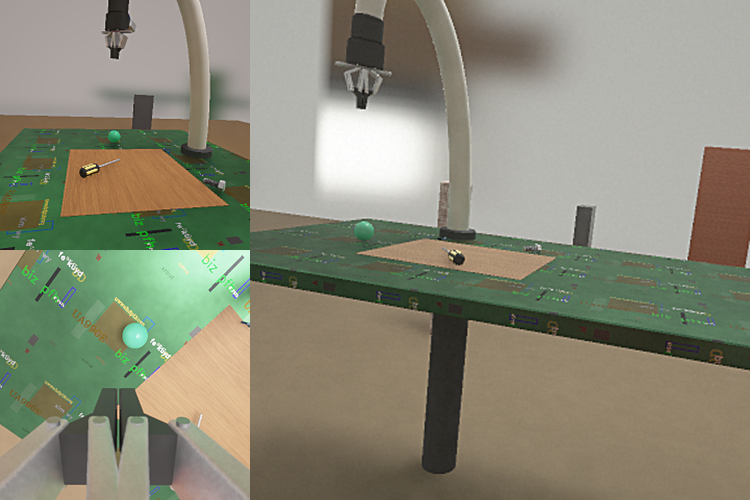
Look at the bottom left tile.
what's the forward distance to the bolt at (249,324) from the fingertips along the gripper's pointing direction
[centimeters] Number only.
25.2
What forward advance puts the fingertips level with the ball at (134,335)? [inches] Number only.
8.9
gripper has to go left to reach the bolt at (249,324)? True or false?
false
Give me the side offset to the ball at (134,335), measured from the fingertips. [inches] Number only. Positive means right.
1.0
